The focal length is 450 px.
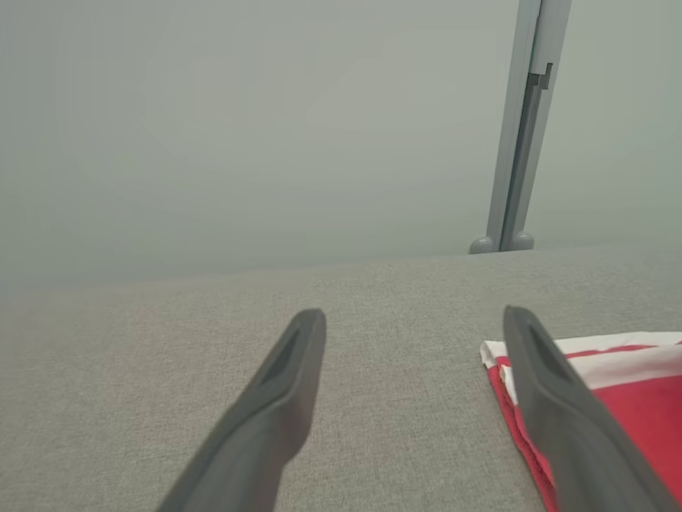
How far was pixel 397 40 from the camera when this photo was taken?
0.557m

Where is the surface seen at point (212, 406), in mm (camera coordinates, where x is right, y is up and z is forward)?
(-68, -82, 255)

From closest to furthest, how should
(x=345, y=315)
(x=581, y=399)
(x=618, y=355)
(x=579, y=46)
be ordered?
(x=581, y=399), (x=618, y=355), (x=345, y=315), (x=579, y=46)

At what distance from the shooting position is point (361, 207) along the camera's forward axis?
66.4 cm

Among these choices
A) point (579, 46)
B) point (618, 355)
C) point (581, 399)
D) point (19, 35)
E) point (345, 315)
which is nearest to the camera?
point (581, 399)

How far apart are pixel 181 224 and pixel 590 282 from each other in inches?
20.46

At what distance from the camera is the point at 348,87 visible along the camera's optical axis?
0.580 metres

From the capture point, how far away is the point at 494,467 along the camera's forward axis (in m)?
0.201

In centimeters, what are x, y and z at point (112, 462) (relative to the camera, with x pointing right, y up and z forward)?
(-10.7, -9.8, 23.0)

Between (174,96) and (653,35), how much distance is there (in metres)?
0.649

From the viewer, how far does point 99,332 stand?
33.2cm

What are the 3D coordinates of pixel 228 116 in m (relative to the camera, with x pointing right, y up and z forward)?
(-0.136, 0.172, 0.584)

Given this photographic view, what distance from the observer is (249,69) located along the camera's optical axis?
55.9 cm

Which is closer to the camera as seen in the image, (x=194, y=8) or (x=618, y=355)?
(x=618, y=355)

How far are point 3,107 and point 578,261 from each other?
63.7cm

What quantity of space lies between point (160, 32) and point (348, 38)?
8.19 inches

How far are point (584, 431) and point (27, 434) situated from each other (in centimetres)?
27.9

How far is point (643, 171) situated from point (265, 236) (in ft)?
2.036

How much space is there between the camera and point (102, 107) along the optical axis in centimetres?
56.4

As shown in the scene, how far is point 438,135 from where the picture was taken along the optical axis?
62.2 centimetres

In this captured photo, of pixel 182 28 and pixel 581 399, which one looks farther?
pixel 182 28

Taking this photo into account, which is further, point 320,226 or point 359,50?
point 320,226

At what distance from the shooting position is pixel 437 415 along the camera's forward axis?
231 millimetres
